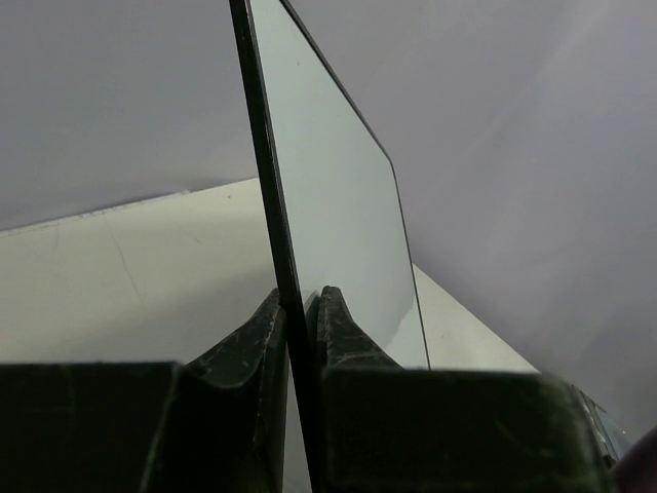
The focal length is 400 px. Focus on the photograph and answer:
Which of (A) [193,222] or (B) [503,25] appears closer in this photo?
(A) [193,222]

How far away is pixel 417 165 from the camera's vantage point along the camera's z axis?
0.825 metres

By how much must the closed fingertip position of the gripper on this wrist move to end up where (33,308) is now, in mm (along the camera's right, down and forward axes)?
(-188, 22, 119)

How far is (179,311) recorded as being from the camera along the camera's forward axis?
34.7 centimetres

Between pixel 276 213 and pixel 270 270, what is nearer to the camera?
pixel 276 213

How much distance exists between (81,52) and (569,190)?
2.612 ft

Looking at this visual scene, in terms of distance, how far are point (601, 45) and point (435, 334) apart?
1.842 ft

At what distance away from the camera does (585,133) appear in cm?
71.7

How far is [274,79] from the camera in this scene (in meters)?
0.126

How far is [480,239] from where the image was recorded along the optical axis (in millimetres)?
827

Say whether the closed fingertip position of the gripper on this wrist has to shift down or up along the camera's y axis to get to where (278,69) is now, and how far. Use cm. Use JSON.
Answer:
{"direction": "up", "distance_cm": 7.6}

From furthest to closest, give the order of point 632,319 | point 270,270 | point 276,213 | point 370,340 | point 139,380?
1. point 632,319
2. point 270,270
3. point 276,213
4. point 370,340
5. point 139,380

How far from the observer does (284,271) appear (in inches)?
4.53

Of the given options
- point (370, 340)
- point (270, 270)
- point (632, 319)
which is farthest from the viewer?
point (632, 319)

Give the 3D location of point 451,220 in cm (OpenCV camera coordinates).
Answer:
(27.0, -6.2, 83.5)

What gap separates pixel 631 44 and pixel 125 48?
2.558 feet

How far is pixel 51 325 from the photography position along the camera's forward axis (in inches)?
10.54

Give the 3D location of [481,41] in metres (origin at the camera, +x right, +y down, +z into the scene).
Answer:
(0.293, -0.380, 0.726)

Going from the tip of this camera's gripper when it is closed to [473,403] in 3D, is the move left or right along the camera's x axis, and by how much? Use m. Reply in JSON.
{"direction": "right", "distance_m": 0.018}

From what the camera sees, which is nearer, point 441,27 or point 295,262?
point 295,262

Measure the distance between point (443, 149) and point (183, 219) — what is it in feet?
1.825

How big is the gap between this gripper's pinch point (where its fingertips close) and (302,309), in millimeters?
33

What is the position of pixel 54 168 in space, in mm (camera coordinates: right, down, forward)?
(-199, -61, 298)

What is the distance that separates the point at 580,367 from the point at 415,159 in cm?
55.9

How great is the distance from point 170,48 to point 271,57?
0.228 meters

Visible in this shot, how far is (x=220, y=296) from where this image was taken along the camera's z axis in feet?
1.297

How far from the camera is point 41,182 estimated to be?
29.7 cm
